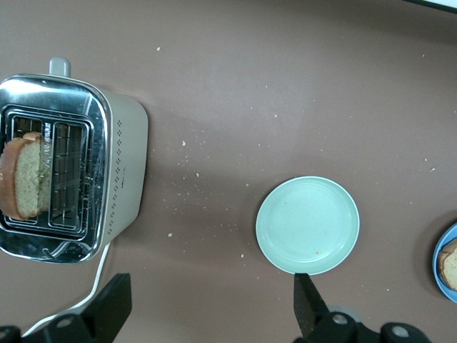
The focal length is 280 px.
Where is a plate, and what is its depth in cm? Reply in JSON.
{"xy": [308, 221], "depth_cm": 54.6}
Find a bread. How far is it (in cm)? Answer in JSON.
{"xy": [24, 176], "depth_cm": 32.5}
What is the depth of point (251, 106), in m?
0.519
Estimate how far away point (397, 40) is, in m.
0.497
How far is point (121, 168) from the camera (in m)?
0.405
